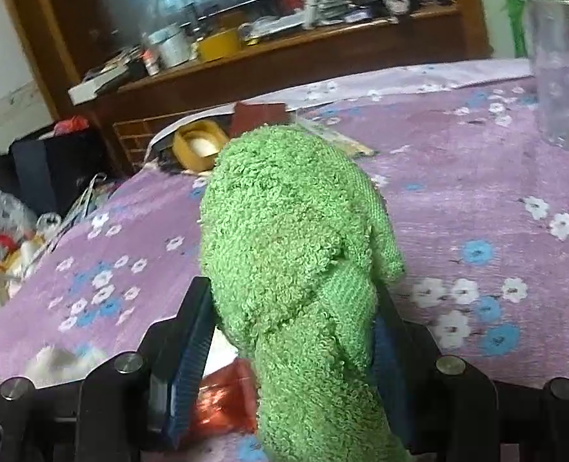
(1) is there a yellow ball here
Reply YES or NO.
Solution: NO
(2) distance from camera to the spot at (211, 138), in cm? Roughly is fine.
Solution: The camera is 53 centimeters from the spot at (211, 138).
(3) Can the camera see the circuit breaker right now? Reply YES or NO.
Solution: NO
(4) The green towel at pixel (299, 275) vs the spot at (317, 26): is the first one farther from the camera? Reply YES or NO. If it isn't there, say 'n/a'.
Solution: NO
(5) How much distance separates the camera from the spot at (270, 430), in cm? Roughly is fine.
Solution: Approximately 10 centimeters.
